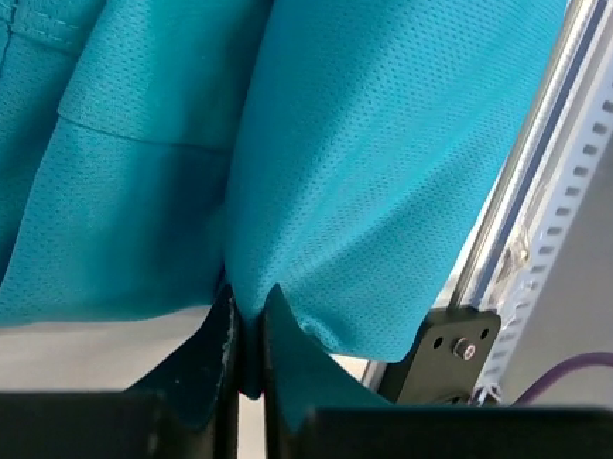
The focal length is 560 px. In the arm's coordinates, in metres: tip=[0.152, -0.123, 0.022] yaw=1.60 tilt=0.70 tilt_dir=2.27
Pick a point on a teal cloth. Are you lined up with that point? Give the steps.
Teal cloth: pixel (267, 84)
Where the gripper would land if lowered vertically: (227, 277)
Error right in the picture ≈ 0.004 m
Error up in the picture ≈ 0.057 m
Picture right, in the arm's axes = (cos(yaw), sin(yaw)) = (cos(1.60), sin(1.60)) = (-0.029, 1.000)
Picture up, in the arm's axes = (-sin(yaw), cos(yaw)) = (-1.000, -0.029)
Move = error right · picture right + error up · picture up = 0.004 · (-0.029, 1.000) + 0.057 · (-1.000, -0.029) = (-0.057, 0.002) m
Goal = tip + move = (0.152, -0.123) + (-0.057, 0.002) = (0.095, -0.121) m
Distance to move = √((-0.057)² + 0.002²) = 0.057 m
Lined up (within 0.02 m)? 0.057 ≥ 0.02, so no
